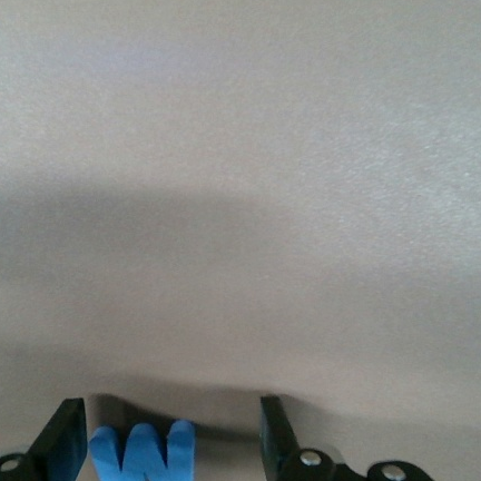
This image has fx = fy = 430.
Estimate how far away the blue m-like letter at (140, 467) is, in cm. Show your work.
True size ≈ 3.5 cm
Opposite edges: (96, 470), (192, 465)
Size in the image = √((192 − 96)² + (470 − 465)²) = 96 px
Depth = focal length × true size / size in the image = 430 × 3.5 / 96 = 15.7 cm
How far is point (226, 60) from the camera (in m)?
0.141
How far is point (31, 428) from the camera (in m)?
0.164
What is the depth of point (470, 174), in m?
0.138
